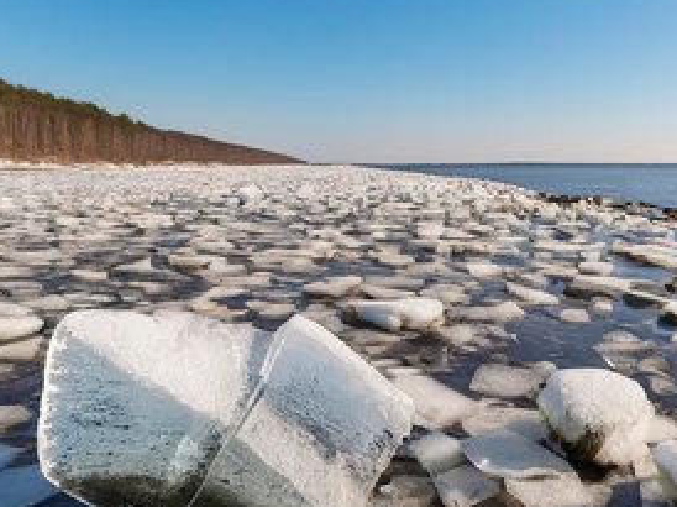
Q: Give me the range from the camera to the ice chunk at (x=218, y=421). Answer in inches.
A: Around 52.9 in
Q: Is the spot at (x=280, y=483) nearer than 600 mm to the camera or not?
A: No
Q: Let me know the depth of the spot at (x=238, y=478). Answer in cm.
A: Around 137.6 cm
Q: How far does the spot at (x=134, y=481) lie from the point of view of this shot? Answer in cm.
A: Around 135.8 cm
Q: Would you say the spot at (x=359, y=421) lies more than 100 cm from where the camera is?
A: Yes
